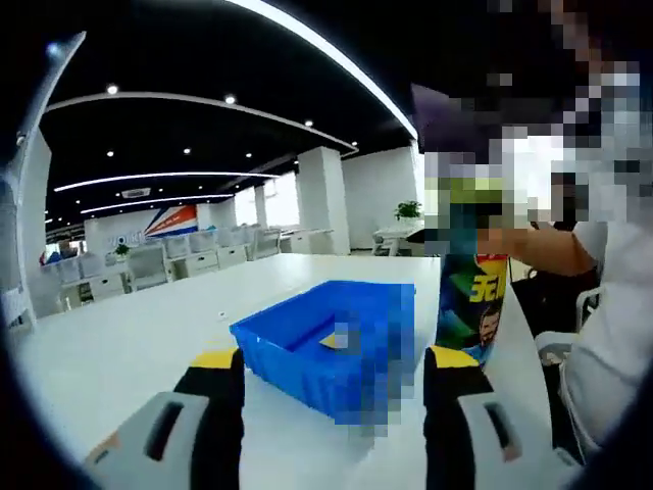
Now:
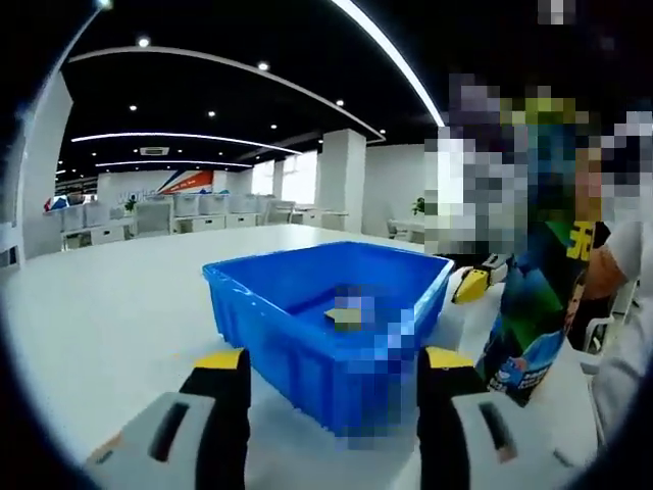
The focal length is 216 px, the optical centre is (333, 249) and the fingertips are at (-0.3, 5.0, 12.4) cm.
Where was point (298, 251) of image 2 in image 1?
[296, 298]
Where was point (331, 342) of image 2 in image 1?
[325, 365]
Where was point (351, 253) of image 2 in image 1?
[337, 289]
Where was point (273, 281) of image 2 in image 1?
[276, 327]
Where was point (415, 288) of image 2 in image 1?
[391, 310]
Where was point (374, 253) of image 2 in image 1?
[356, 287]
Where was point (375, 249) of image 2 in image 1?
[357, 284]
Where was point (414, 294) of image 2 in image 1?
[390, 315]
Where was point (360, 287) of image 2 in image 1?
[348, 315]
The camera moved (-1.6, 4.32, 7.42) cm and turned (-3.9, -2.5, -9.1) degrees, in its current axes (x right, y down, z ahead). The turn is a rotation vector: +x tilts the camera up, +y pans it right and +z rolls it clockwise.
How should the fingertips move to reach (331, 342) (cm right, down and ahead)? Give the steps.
Same point in image 1: (325, 365)
Lens distortion: too large to triangulate
Depth ~ 8.4 cm
Right of the camera ~ -0.1 cm
Down from the camera ~ 3.9 cm
From the fingertips = (right, down, depth) - fingertips = (-0.1, 3.9, 8.4) - (-0.3, 5.0, 12.4) = (0.2, -1.1, -4.0) cm
Between the fingers? maybe
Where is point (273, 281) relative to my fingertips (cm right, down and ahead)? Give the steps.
Same point in image 1: (276, 327)
Lens distortion: too large to triangulate
Depth ~ 22.1 cm
Right of the camera ~ -6.3 cm
Down from the camera ~ 3.4 cm
From the fingertips = (right, down, depth) - fingertips = (-6.3, 3.4, 22.1) - (-0.3, 5.0, 12.4) = (-6.0, -1.6, 9.7) cm
Between the fingers? no
